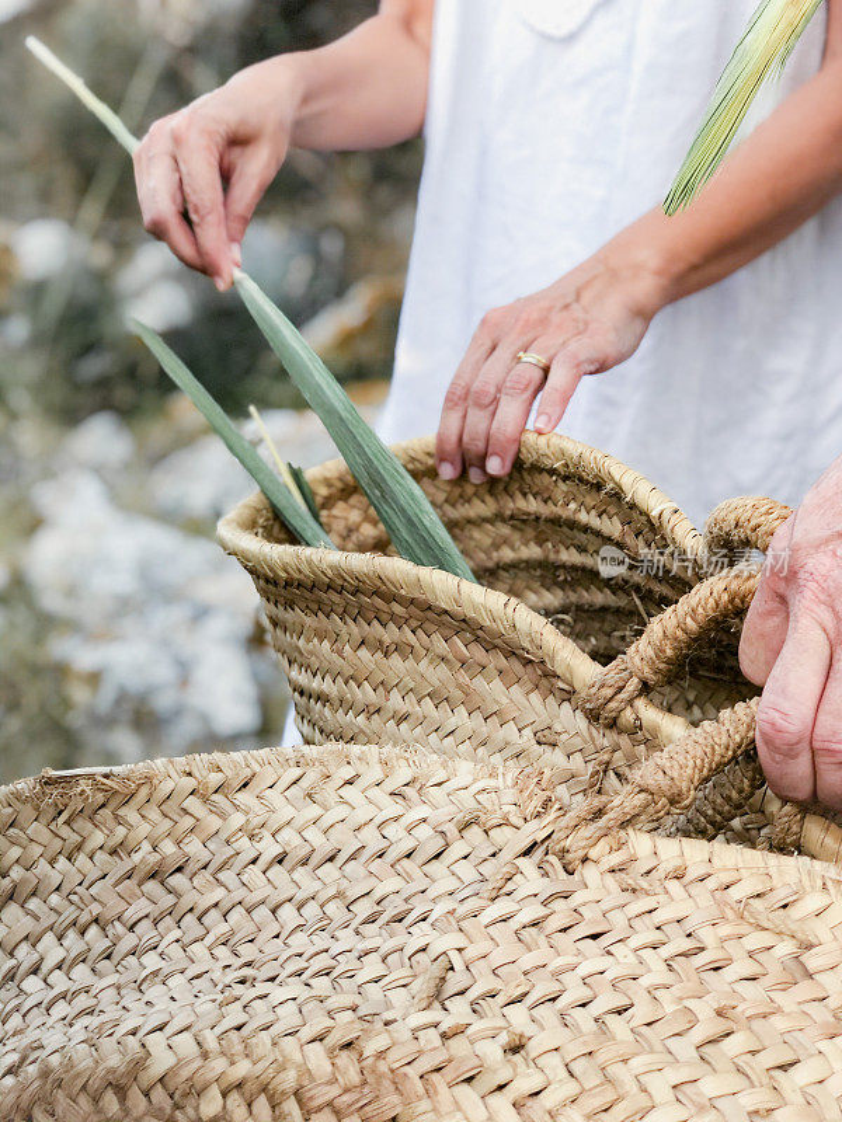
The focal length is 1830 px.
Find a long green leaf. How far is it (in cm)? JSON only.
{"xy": [317, 394], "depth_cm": 104.2}
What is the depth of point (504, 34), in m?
1.270
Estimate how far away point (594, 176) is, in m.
1.255
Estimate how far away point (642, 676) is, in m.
0.833
